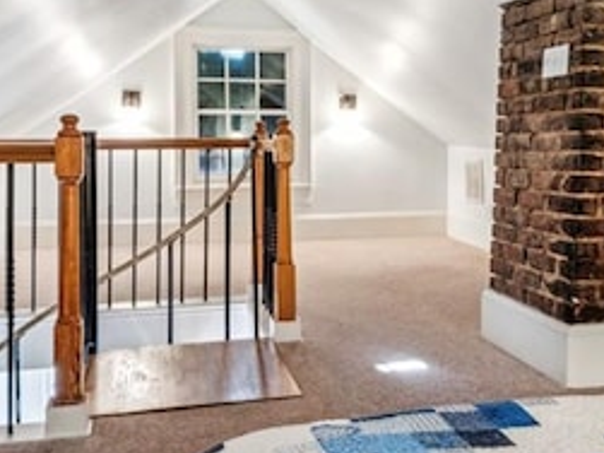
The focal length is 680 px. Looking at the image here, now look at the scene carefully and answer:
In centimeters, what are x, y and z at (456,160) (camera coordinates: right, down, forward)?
(149, -65, 654)

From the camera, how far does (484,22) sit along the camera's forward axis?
3738 millimetres

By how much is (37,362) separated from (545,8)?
345 centimetres

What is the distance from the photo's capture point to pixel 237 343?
3.31 meters

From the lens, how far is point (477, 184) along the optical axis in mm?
6055

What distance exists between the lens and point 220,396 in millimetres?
2650

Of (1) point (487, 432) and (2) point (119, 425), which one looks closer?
(1) point (487, 432)

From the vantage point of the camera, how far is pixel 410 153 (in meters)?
6.71

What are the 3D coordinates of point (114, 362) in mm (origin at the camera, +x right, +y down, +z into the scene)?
(-815, 584, 3068)

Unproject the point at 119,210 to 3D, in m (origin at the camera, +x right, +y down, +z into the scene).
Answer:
(-1.62, -0.16, 6.17)

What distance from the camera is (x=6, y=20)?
2.30 meters

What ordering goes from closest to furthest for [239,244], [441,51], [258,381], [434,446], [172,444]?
[434,446]
[172,444]
[258,381]
[441,51]
[239,244]

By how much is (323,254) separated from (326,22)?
6.33 feet

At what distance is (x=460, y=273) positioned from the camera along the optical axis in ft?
16.4

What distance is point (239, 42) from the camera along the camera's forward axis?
6.26 metres

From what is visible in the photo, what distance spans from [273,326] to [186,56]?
11.5ft

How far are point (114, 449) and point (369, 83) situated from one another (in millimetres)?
4841

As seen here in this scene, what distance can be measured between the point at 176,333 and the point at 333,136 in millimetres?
3098

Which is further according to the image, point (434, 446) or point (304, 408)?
point (304, 408)

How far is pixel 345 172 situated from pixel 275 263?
3262mm

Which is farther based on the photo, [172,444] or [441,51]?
[441,51]

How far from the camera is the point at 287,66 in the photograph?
6423 millimetres

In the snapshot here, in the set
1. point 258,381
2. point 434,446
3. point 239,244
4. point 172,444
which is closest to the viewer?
point 434,446
